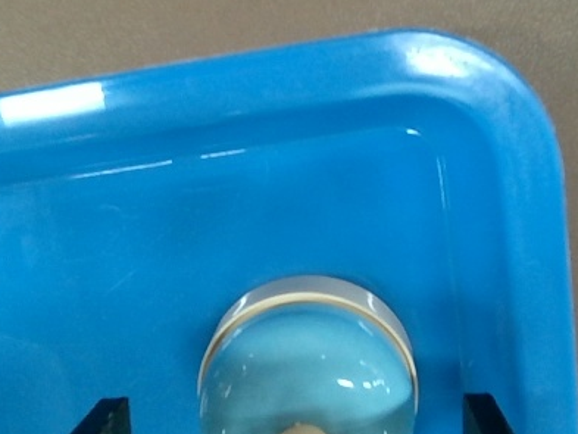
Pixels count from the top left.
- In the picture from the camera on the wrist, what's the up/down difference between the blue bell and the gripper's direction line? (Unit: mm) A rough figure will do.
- 15 millimetres up.
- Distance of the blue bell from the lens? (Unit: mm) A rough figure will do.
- About 139 millimetres.
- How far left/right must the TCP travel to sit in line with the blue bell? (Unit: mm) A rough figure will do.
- 5 millimetres to the right.
